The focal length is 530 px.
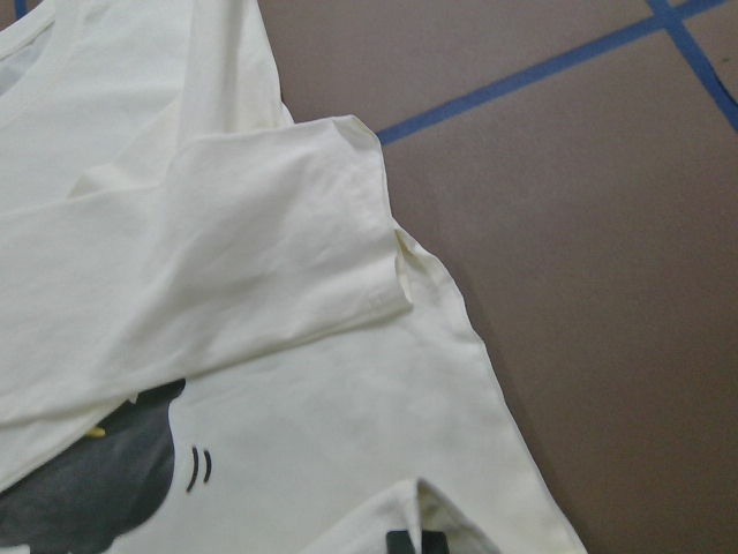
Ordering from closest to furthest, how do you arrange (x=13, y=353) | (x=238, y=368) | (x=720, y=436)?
(x=720, y=436)
(x=238, y=368)
(x=13, y=353)

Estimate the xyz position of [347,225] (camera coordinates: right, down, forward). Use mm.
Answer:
(-13, -27, 293)

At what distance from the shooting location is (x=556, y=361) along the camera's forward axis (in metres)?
0.26

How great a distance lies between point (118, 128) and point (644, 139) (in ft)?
1.06

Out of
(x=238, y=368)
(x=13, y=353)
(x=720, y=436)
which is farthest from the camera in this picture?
(x=13, y=353)

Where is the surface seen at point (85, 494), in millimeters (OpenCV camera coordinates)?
(-148, 114, 277)

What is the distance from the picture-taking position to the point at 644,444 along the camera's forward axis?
0.24 m

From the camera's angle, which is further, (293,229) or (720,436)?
(293,229)

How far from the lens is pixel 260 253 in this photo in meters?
0.29

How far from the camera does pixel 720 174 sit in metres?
0.27

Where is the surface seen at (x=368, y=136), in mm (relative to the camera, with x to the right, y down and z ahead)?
(-1, -80, 310)

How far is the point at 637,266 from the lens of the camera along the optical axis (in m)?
0.26

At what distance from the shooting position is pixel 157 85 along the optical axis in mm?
362

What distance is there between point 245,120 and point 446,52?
12.9 cm

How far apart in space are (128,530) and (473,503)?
173mm

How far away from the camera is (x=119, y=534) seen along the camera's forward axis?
0.881ft

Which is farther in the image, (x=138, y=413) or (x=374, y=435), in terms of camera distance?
(x=138, y=413)

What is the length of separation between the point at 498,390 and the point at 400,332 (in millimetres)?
56

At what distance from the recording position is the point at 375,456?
258mm

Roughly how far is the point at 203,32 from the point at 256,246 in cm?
15.2

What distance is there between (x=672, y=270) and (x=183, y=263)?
251 mm

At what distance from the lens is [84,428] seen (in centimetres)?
28.9

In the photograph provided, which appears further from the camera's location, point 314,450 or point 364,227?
point 364,227
